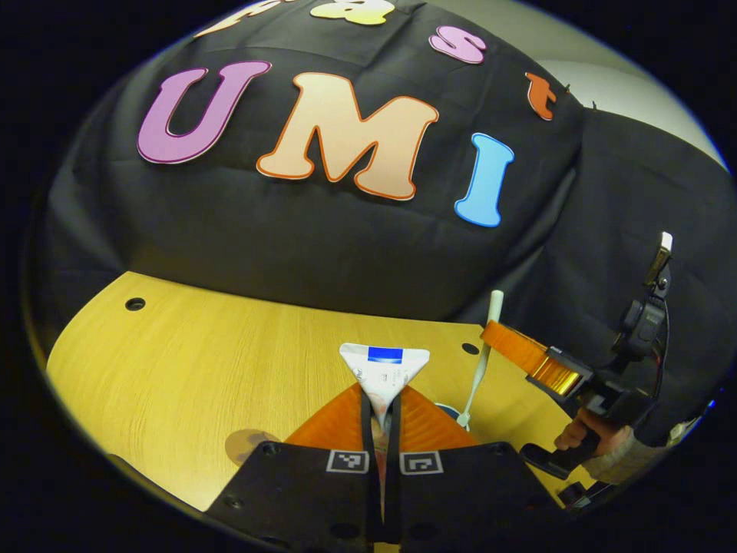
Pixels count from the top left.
pixel (458,446) observed depth (mm)	68
camera-to-white toothpaste tube distance (mm)	129
pixel (181,342) depth (from camera) (mm)	335
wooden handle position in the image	Not in this picture
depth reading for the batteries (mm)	No batteries in this image
